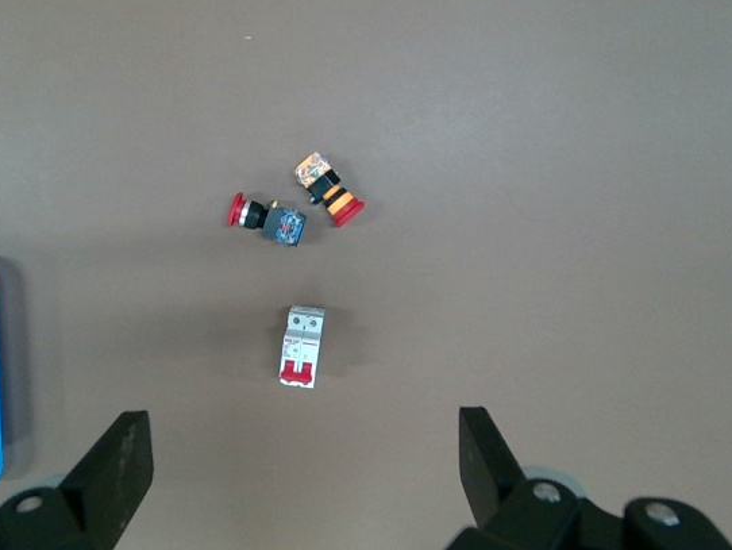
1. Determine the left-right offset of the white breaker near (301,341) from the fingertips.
left by 0.023 m
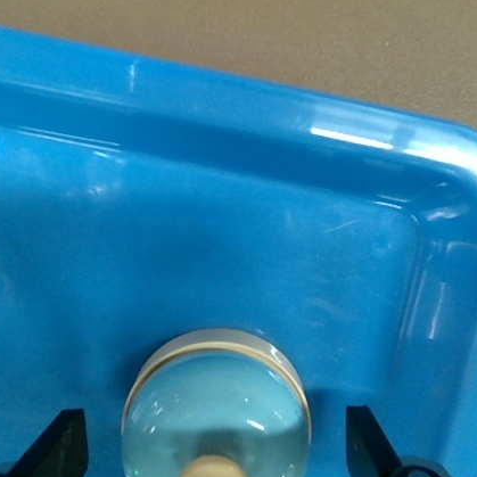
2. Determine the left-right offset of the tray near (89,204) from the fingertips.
left by 0.042 m
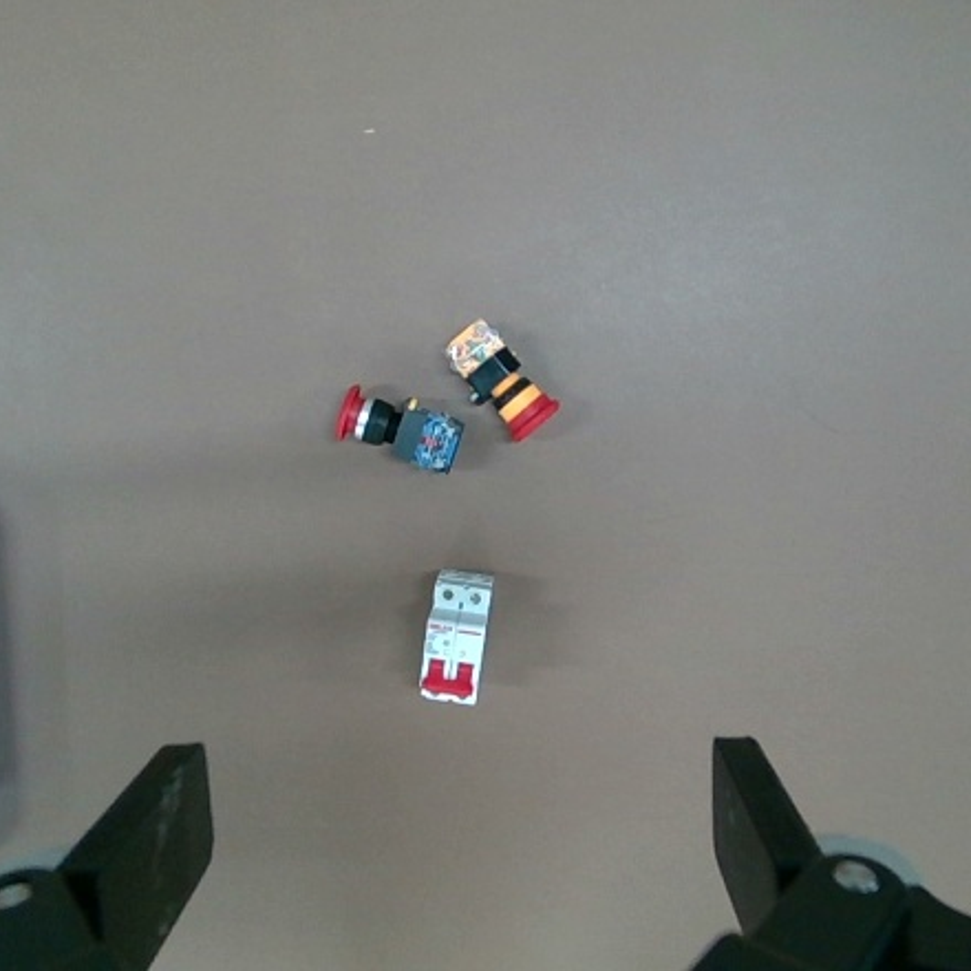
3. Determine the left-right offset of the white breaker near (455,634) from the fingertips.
left by 0.023 m
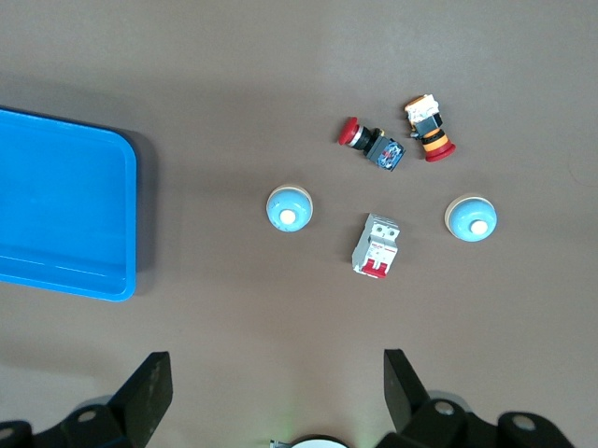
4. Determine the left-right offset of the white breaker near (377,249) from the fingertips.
right by 0.111 m
